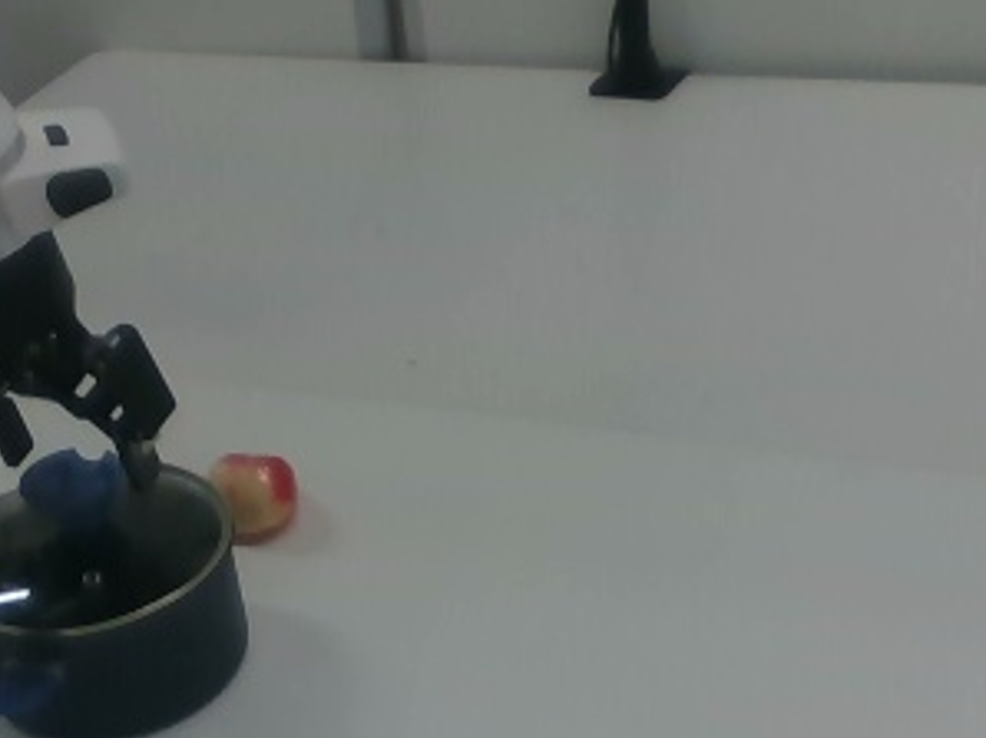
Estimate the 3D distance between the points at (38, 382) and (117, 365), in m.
0.052
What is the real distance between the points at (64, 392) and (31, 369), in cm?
2.1
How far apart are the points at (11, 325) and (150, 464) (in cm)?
11.9
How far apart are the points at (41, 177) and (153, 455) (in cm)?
18.1
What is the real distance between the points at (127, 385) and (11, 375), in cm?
7.8
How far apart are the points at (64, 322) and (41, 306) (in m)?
0.020
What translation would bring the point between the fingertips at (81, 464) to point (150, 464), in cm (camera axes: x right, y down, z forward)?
4.3, 0.1, -4.0
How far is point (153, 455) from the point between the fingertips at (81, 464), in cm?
6.0
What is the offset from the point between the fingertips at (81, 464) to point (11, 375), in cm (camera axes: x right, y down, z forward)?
-3.1, -4.7, -5.3
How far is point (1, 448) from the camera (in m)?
1.143
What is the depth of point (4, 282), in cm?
100.9
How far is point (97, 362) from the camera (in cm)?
103.4
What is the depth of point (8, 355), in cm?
107.2
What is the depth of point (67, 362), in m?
1.051
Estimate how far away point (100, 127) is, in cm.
101.1
